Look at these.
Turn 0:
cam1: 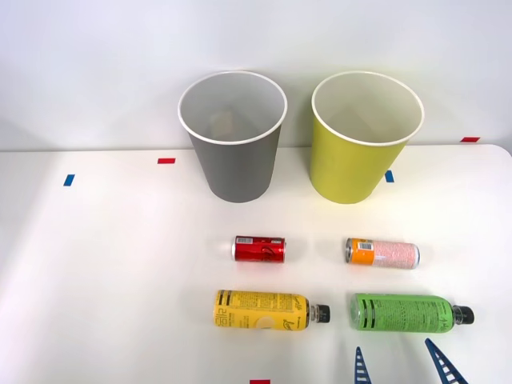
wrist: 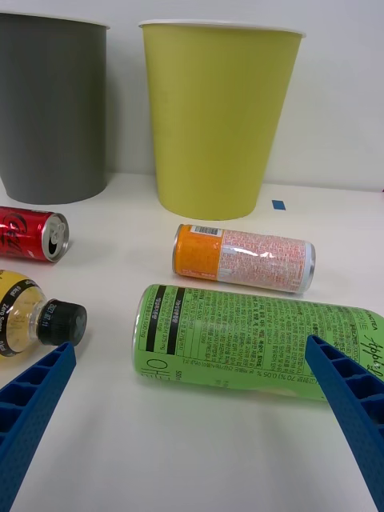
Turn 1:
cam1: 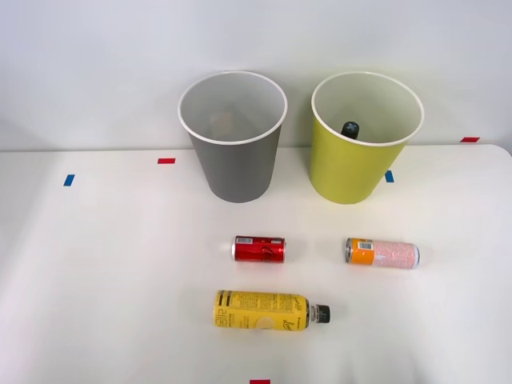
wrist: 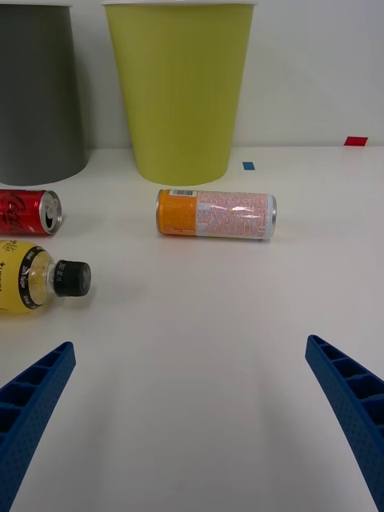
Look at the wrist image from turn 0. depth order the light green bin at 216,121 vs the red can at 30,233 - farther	The light green bin
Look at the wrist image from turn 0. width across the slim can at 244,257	5 cm
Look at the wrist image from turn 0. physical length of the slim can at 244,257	13 cm
